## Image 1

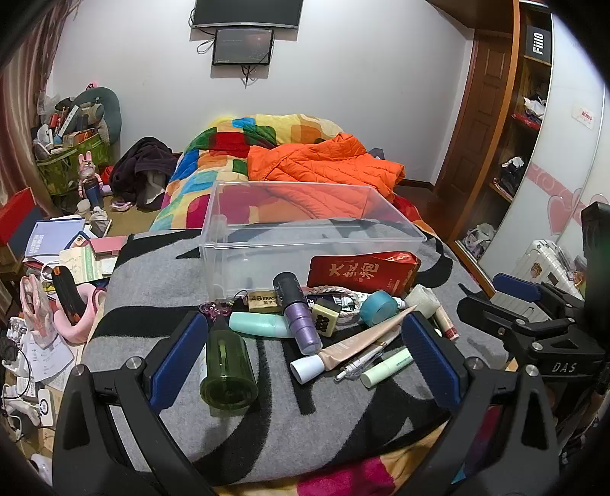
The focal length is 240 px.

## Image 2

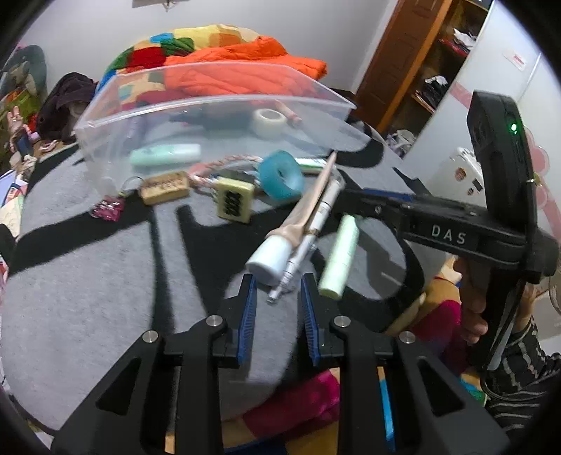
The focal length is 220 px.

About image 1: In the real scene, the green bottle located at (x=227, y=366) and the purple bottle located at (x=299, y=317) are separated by 8.0 cm, point to point.
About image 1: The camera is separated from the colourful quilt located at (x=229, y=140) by 79.5 cm.
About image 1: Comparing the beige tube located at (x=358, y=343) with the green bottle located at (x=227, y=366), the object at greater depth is the beige tube.
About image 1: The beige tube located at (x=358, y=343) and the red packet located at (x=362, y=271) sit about 9.1 cm from each other.
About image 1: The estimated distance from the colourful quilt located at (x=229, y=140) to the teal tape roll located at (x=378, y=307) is 82.3 cm.
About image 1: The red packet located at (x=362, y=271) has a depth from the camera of 26.0 cm.
